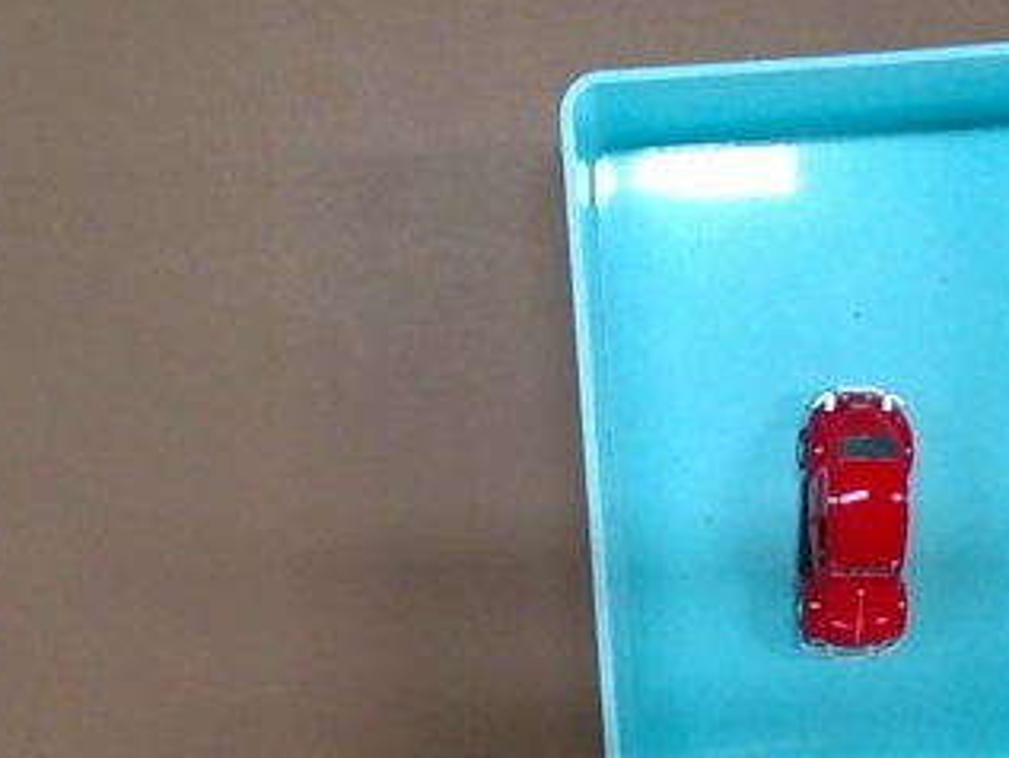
Input: Pushing the toy from its right side in the image, would it travel toward the middle or the edge of the photo?
Output: the middle
Input: If the image were mistakenly rotated a full 360 degrees, which side of centre would the toy land on, left or right?
Output: right
